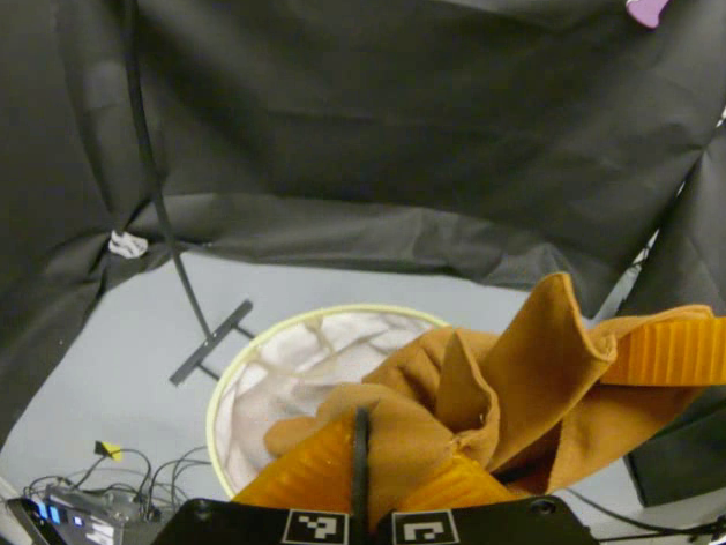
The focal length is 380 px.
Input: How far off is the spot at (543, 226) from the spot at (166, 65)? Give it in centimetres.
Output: about 106.9 centimetres
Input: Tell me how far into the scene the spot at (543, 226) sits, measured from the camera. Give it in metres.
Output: about 0.961 metres
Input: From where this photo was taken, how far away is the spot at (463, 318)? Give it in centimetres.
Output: about 104.6 centimetres
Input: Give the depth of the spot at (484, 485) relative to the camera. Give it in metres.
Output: about 0.087 metres
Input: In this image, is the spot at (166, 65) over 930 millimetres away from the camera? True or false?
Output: false
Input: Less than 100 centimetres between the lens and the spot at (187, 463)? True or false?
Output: true
